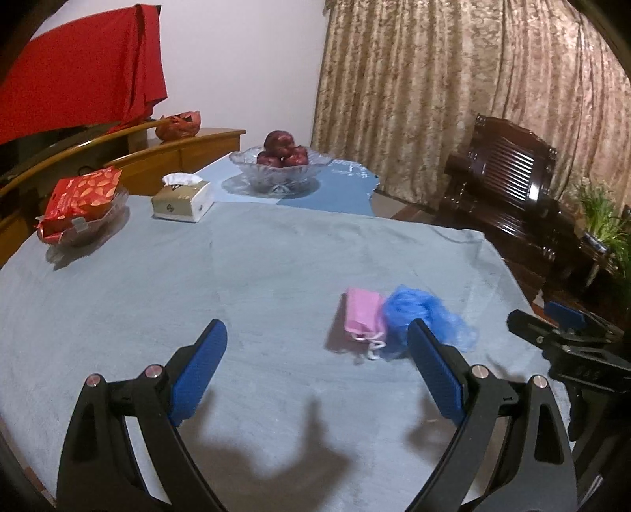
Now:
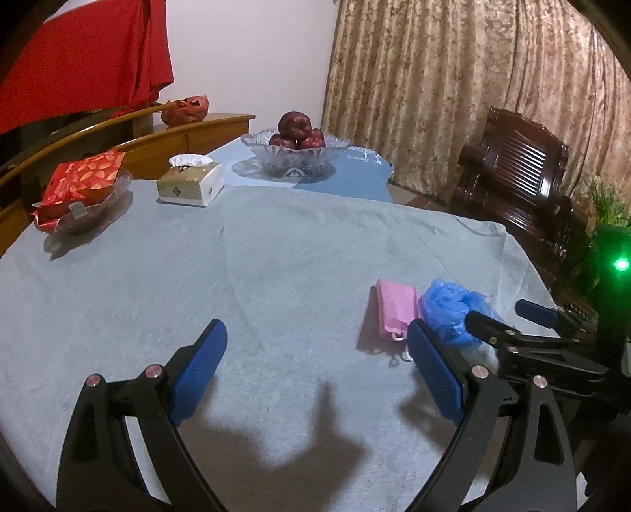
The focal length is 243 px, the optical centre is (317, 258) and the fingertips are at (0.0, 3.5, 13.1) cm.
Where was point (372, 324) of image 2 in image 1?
[340, 327]
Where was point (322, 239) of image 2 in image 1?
[300, 250]
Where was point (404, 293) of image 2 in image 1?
[370, 299]
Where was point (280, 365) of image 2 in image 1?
[257, 361]
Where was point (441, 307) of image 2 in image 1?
[398, 311]
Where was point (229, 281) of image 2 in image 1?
[216, 289]
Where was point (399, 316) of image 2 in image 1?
[359, 319]
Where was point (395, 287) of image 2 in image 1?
[362, 293]
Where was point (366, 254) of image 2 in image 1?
[341, 264]
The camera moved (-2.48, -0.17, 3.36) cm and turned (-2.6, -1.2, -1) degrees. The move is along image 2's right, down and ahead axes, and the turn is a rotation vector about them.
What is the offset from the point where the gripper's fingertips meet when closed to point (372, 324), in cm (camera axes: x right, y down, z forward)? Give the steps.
In image 1: (340, 327)
Lens distortion: too large to triangulate
Estimated depth ≈ 23.7 cm
Right of the camera ≈ 5.6 cm
Down from the camera ≈ 6.8 cm
From the fingertips = (right, down, depth) − fingertips = (5.6, 6.8, 23.7) − (0.0, 3.5, 13.1) = (5.6, 3.3, 10.6) cm
Between the fingers? no
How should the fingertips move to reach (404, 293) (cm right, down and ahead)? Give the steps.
In image 1: (370, 299)
Lens distortion: too large to triangulate
Estimated depth ≈ 22.3 cm
Right of the camera ≈ 8.4 cm
Down from the camera ≈ 3.4 cm
From the fingertips = (right, down, depth) − fingertips = (8.4, 3.4, 22.3) − (0.0, 3.5, 13.1) = (8.4, -0.1, 9.2) cm
Between the fingers? no
